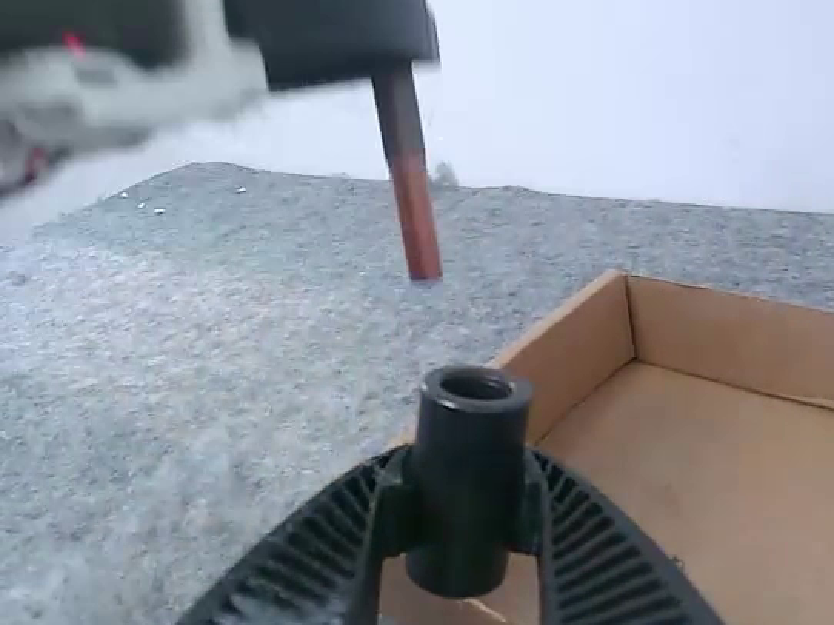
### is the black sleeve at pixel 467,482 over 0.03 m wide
No

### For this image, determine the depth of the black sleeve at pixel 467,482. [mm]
Roughly 108 mm

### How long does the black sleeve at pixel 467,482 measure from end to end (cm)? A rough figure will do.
Roughly 4 cm

